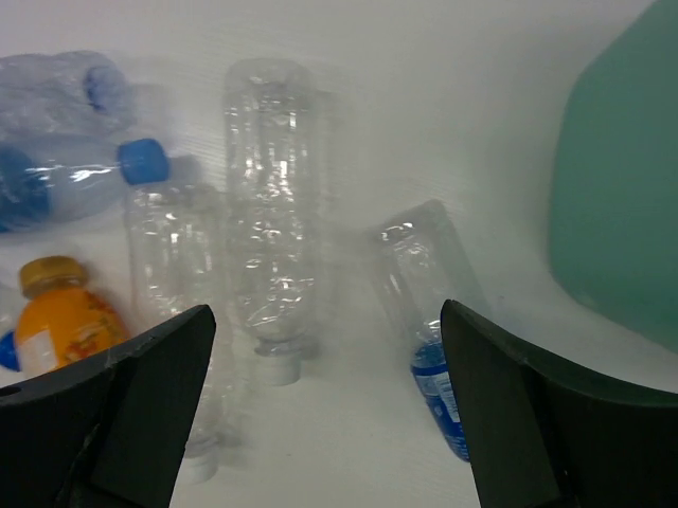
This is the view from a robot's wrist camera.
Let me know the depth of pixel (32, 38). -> 31.9 cm
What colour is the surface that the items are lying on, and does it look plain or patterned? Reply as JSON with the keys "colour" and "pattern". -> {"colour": "white", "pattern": "plain"}
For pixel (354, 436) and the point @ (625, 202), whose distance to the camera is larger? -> Pixel (354, 436)
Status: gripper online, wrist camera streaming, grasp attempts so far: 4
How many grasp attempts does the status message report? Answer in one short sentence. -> The status message reports 4 grasp attempts so far.
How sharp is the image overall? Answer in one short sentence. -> The image is somewhat soft and blurry.
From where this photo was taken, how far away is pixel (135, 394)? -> 9.3 cm
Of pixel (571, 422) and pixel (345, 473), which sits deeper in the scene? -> Pixel (345, 473)
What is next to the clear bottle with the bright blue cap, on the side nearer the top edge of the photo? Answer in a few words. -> Another clear plastic bottle
